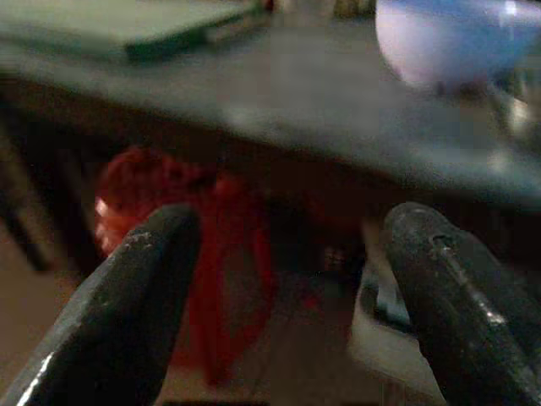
How far does the camera sit from the purple bowl seen at (456, 38)? No need to be exact. Spell it out.
twenty-six centimetres
Kindly provide the distance between the point at (204, 65) and the purple bowl seen at (456, 38). No need to be exact. Spell it out.
twenty-three centimetres
Tell me how far into the scene the point at (478, 392) sits, measured from the camera. No need to be exact. Spell it out.
six centimetres
Give me the depth of the point at (478, 84). No need to be exact. Spell it out.
twenty-nine centimetres
Compute the depth of the point at (96, 66) in camera coordinates. No need to be exact. Spell it out.
thirty-three centimetres
